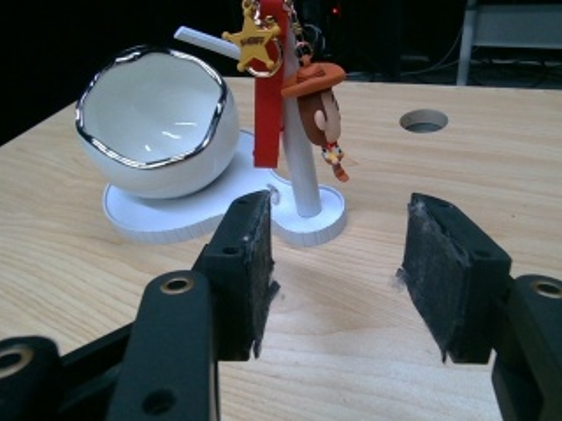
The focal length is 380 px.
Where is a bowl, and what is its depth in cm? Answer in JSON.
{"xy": [157, 118], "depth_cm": 37.3}
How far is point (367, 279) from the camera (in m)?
0.264
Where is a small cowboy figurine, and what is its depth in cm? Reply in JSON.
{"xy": [308, 86], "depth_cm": 19.9}
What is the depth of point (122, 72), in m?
0.324
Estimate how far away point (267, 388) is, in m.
0.219
